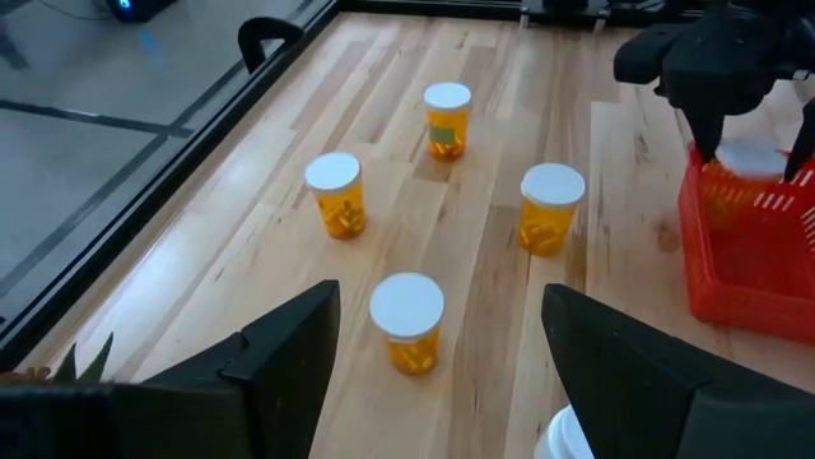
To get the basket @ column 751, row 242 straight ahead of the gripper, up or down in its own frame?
To aim directly at the basket @ column 751, row 242, the end effector must shift, in its own frame, down.
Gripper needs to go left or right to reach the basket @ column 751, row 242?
The lateral correction needed for the basket @ column 751, row 242 is to the right.
